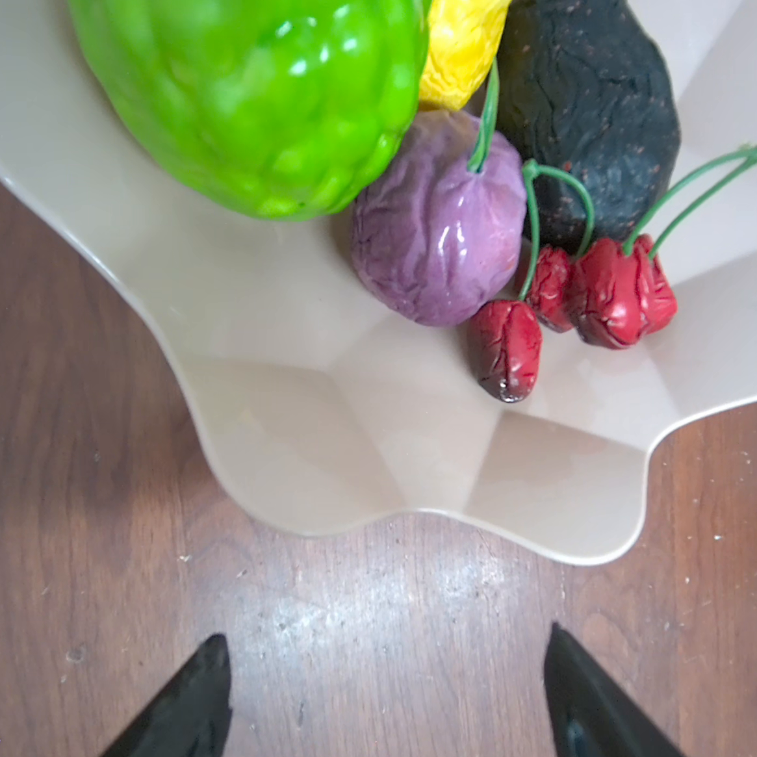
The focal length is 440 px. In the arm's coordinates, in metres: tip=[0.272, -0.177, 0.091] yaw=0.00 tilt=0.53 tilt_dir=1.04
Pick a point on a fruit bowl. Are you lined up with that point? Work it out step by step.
Fruit bowl: pixel (316, 416)
Going straight down, the gripper lands at: (330, 533)
Error right in the picture ≈ -0.010 m
Error up in the picture ≈ 0.045 m
Picture right, in the arm's axes = (cos(yaw), sin(yaw)) = (cos(0.00), sin(0.00)) = (1.000, 0.000)
Picture up, in the arm's axes = (-sin(yaw), cos(yaw)) = (0.000, 1.000)
Move = error right × picture right + error up × picture up = -0.010 × (1.000, 0.000) + 0.045 × (0.000, 1.000) = (-0.010, 0.045) m
Target = tip + move = (0.272, -0.177) + (-0.010, 0.045) = (0.262, -0.132) m
Distance to move = √((-0.010)² + 0.045²) = 0.046 m
Lined up (within 0.02 m)? 0.046 ≥ 0.02, so no
